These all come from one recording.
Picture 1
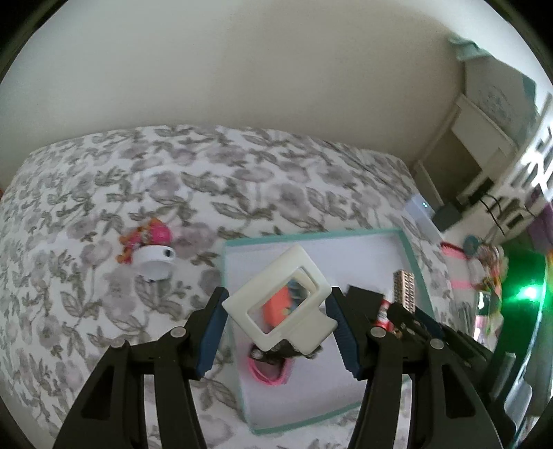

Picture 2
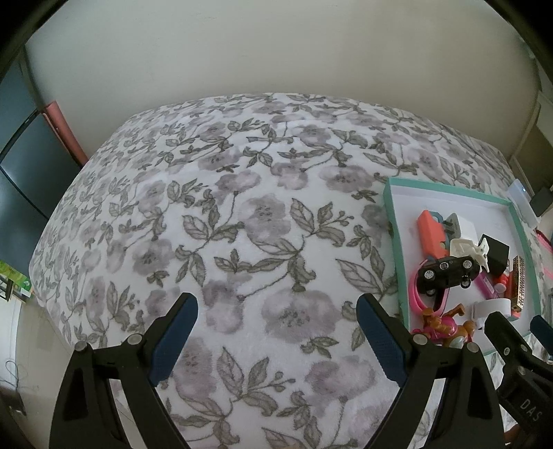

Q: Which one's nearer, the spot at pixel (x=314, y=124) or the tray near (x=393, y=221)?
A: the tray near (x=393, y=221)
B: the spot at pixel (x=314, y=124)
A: A
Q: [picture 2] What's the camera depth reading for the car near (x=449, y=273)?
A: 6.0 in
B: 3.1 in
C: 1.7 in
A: A
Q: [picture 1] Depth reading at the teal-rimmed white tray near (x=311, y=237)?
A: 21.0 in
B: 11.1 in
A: B
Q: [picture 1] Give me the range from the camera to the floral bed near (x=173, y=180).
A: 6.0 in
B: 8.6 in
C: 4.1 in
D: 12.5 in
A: D
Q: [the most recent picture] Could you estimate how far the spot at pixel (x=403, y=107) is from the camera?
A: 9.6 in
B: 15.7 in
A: B
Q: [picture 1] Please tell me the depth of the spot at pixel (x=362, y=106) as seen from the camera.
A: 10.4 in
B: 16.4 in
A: B
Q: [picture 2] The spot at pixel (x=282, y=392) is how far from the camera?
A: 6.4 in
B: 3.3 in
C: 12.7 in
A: A
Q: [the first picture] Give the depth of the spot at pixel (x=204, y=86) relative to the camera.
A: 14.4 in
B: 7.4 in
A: A
